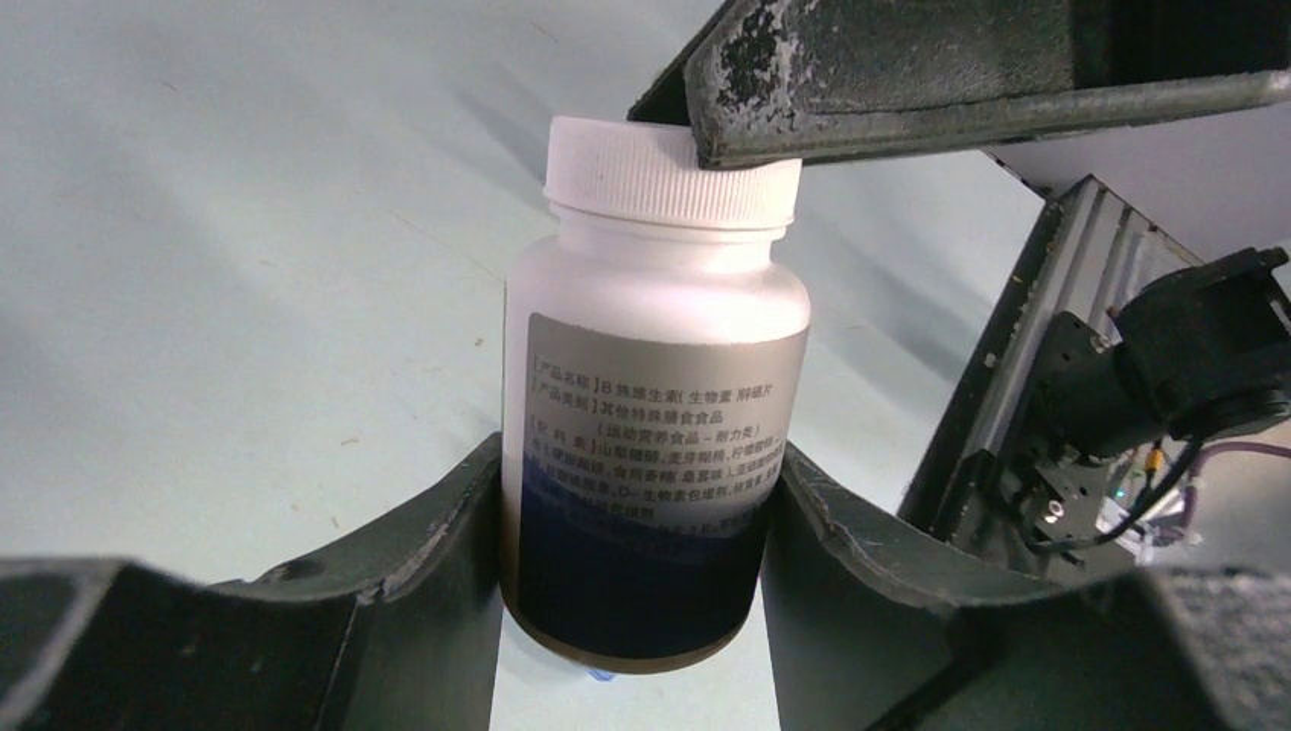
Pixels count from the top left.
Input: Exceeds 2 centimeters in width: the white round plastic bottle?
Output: Yes
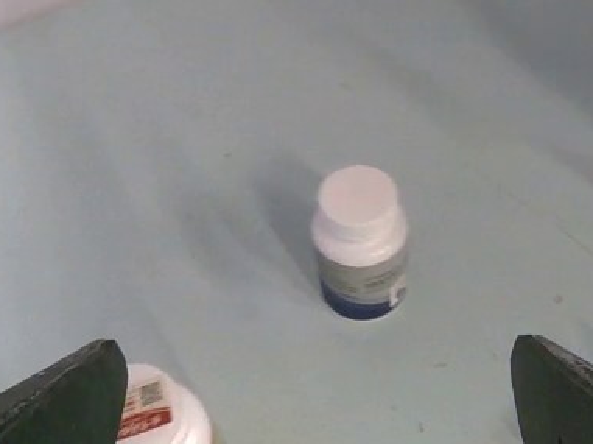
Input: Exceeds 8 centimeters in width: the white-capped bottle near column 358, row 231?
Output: No
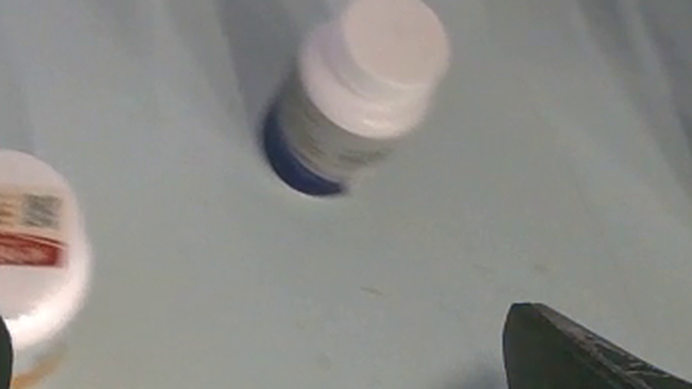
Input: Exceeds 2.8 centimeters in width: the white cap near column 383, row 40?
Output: Yes
